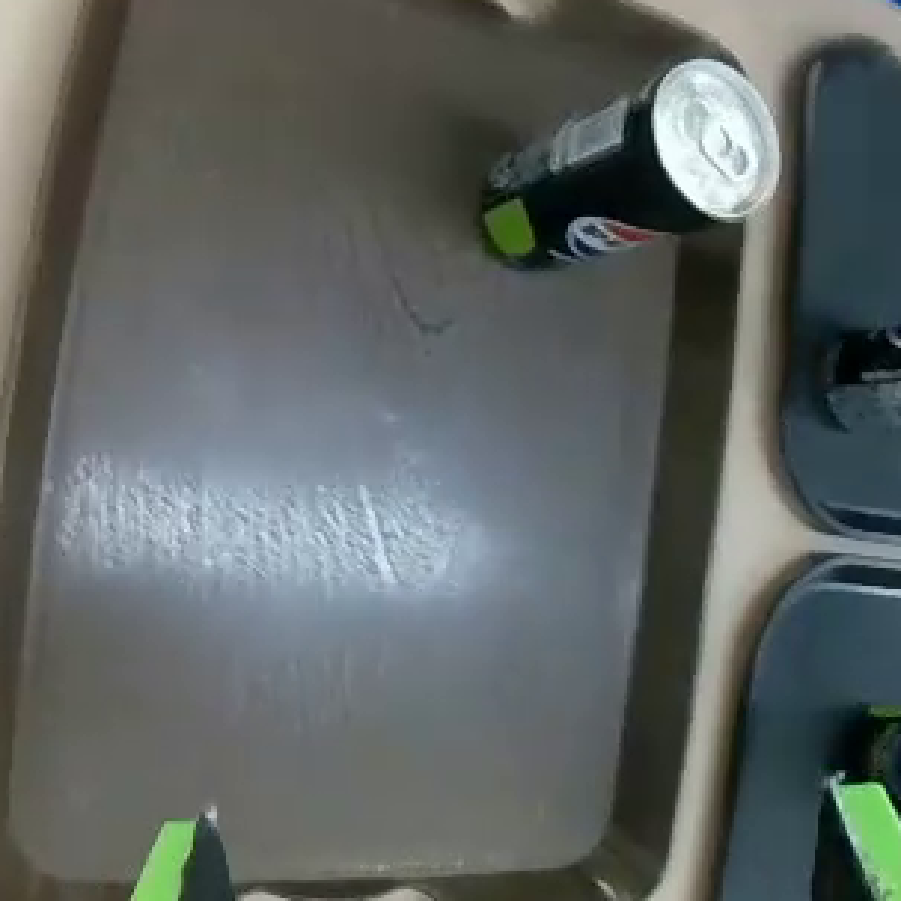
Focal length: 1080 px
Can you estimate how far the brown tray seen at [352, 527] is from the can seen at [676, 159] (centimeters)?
17.6 cm
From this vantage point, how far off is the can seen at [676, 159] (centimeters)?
31.6 cm
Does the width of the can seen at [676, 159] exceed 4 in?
no
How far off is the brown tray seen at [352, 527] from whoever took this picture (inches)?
15.5 in
